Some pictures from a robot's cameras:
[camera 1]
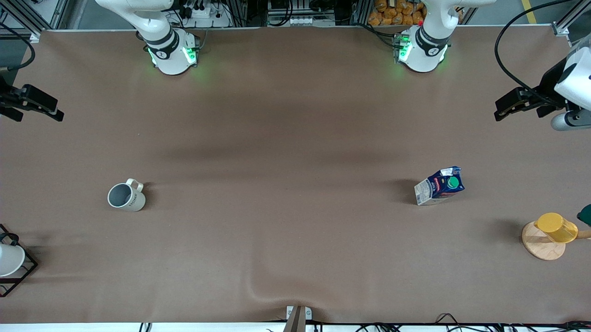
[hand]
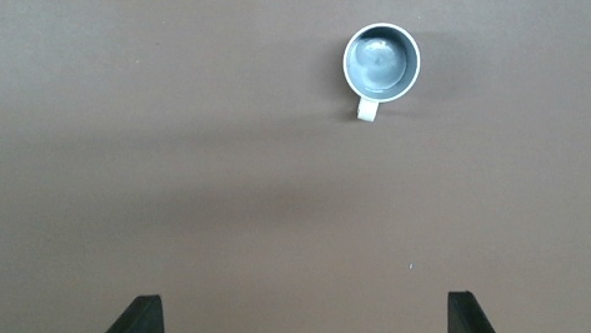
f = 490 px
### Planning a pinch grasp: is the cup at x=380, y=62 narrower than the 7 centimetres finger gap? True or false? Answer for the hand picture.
false

